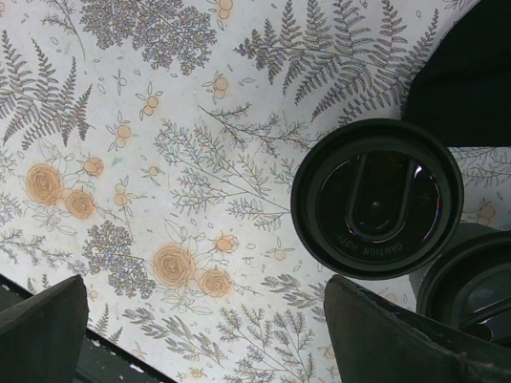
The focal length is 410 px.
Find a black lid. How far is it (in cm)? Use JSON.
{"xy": [376, 194], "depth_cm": 21.4}
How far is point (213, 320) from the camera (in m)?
0.387
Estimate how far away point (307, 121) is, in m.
0.327
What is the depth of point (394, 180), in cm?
21.0
